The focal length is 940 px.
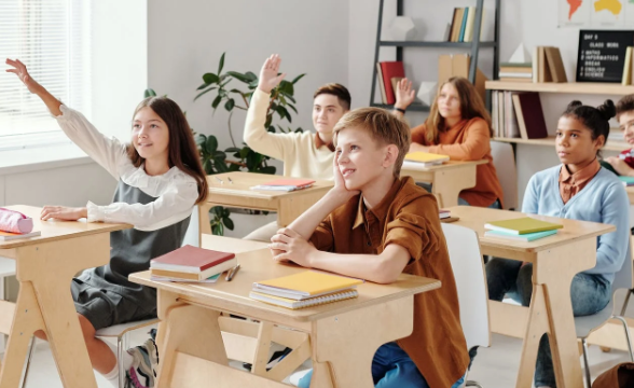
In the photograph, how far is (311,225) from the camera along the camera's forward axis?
2259 millimetres

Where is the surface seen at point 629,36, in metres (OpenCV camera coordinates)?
(1.68, -0.85, 4.98)

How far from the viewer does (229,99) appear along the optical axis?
494cm

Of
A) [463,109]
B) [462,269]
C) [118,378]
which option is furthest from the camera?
[463,109]

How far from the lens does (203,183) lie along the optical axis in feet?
9.87

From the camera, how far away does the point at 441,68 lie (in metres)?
5.47

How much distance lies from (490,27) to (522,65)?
42 cm

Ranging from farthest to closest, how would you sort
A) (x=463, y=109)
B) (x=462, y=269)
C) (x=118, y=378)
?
1. (x=463, y=109)
2. (x=118, y=378)
3. (x=462, y=269)

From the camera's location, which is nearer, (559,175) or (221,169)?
(559,175)

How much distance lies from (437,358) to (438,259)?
0.76ft

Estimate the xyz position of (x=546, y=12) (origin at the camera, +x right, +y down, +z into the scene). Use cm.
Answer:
(130, -103, 528)

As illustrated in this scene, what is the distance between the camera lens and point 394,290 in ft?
6.44

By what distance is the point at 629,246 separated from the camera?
2987 mm

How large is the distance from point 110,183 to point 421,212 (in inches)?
114

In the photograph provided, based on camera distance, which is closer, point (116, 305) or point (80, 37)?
point (116, 305)

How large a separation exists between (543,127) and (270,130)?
61.9 inches

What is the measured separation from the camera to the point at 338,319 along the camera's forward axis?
186 centimetres

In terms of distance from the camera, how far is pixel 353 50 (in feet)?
20.0

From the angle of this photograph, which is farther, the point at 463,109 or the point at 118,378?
the point at 463,109

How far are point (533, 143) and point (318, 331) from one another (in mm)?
3684

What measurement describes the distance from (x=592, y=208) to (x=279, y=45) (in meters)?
2.95

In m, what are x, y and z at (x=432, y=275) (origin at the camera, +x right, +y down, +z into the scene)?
(0.27, 0.19, 2.19)

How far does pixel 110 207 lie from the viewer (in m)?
2.75
